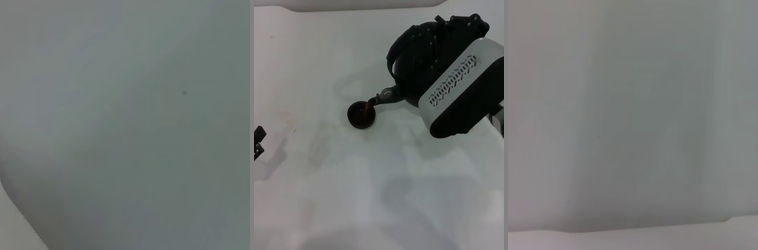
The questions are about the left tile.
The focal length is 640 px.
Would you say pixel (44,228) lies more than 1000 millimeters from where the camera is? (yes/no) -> no
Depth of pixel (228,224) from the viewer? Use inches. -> 18.4 inches
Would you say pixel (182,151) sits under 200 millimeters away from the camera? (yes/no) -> no
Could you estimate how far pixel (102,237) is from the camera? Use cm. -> 51.7 centimeters
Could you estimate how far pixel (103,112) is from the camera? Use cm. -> 52.6 centimeters
